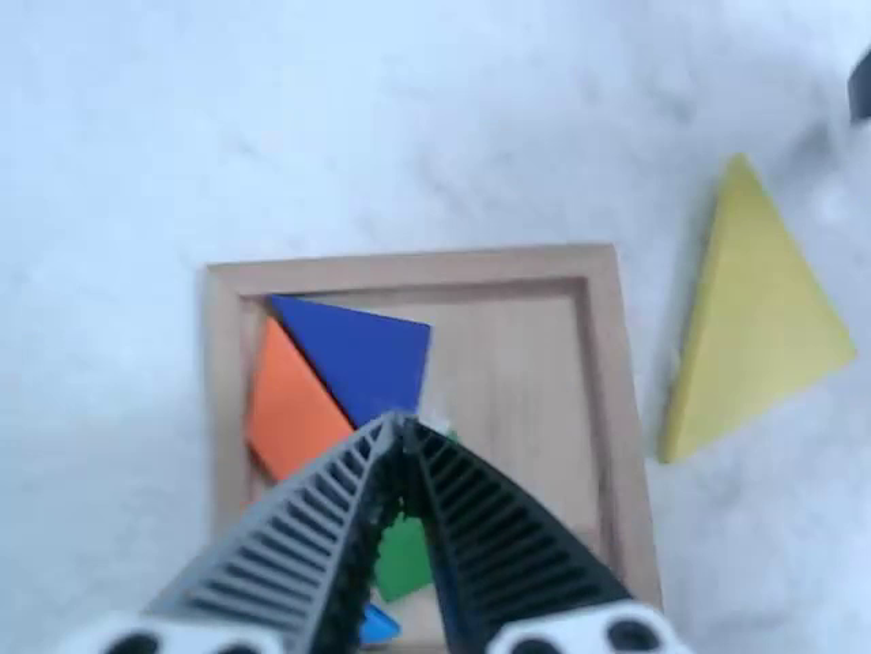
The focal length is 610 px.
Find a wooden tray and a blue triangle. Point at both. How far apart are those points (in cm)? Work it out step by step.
Wooden tray: pixel (527, 364), depth ≈ 18.8 cm
Blue triangle: pixel (368, 357), depth ≈ 18.2 cm
Gap in the image plane ≈ 4.8 cm
Depth gap = 18.8 - 18.2 = 0.6 cm
Distance = √(gap in the image plane² + depth gap²) = √(4.8² + 0.6²) = 4.8 cm
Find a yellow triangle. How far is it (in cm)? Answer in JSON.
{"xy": [766, 334], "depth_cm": 18.9}
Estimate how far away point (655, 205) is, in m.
0.198
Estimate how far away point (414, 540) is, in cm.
17.8
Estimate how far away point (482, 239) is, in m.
0.194
